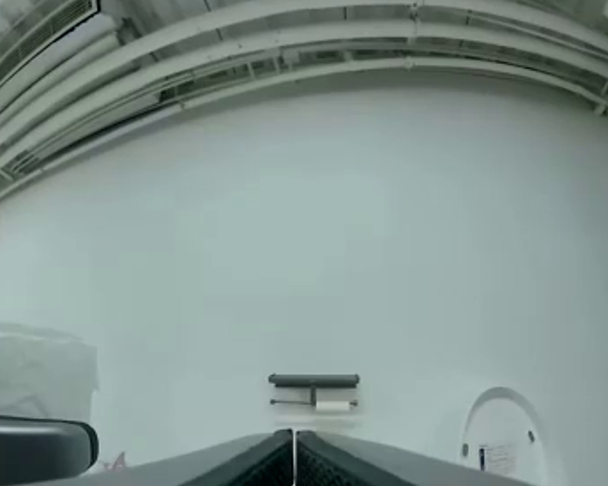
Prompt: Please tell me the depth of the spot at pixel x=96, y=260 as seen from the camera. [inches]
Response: 50.0

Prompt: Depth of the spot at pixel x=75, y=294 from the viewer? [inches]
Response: 47.5

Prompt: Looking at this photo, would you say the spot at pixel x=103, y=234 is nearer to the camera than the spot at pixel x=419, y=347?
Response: no

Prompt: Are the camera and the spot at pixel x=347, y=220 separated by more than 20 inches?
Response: yes

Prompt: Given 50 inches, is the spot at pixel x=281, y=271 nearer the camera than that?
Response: yes

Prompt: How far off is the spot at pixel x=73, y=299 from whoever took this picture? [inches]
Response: 47.0

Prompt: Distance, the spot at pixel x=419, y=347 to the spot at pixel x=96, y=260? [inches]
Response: 65.7

